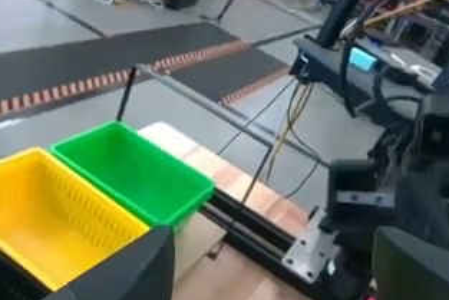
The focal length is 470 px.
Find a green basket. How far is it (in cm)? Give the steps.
Location: (138, 174)
Endpoints: (76, 135), (194, 211)
Apparent span = √((194 − 76)² + (211 − 135)²) = 140 px
Physical span ≈ 16.6 cm
Distance from the camera = focal length × physical span ÷ apparent span = 470 × 16.6 ÷ 140 = 55.7 cm
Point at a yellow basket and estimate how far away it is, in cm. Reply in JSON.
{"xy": [20, 198], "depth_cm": 47.8}
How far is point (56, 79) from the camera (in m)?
2.669
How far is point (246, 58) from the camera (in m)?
4.122
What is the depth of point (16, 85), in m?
2.482
